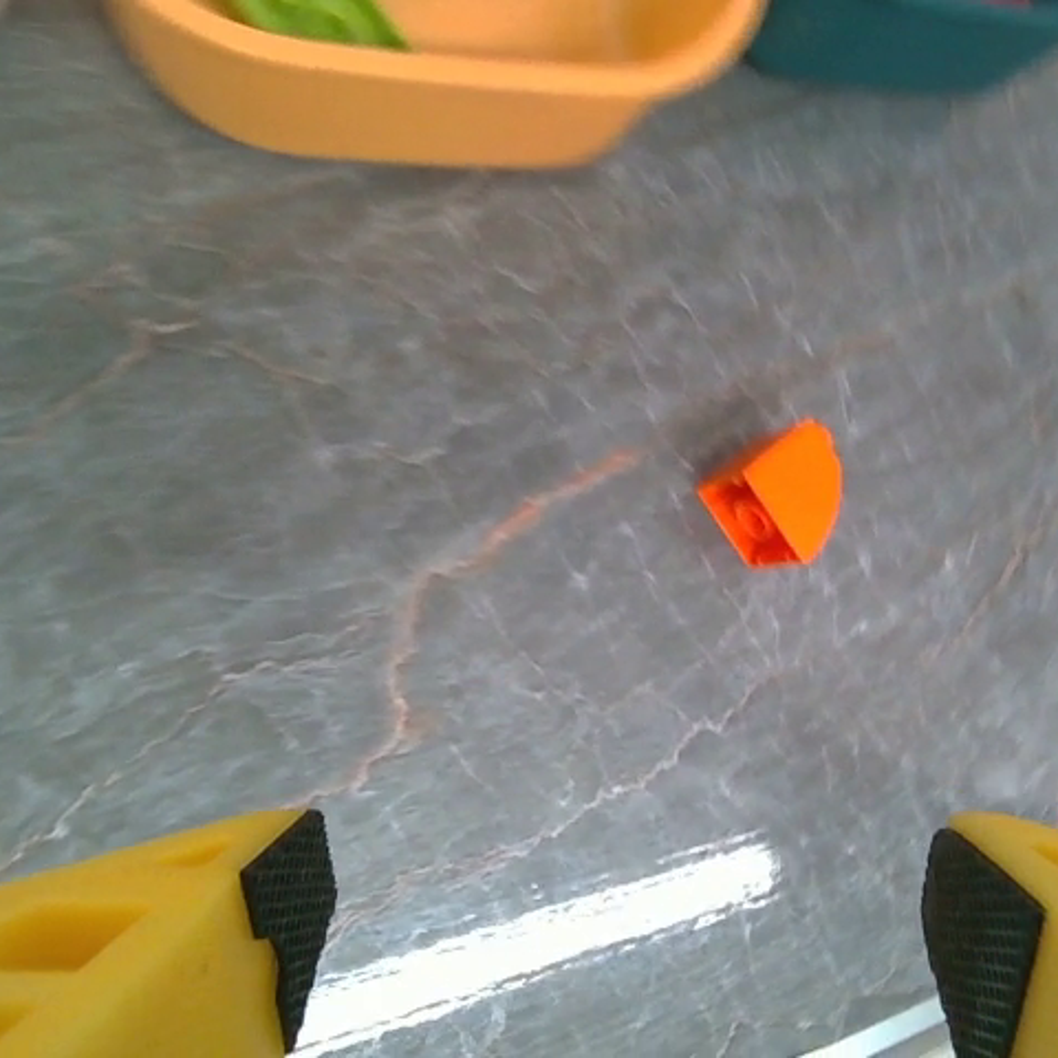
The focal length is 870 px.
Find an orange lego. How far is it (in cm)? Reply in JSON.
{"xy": [772, 497], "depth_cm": 24.3}
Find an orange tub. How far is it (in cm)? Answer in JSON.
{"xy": [508, 82], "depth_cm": 19.0}
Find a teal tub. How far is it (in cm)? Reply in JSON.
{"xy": [889, 45], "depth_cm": 26.1}
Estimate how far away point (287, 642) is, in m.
0.22
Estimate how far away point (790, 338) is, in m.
0.29
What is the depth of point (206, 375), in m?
0.22
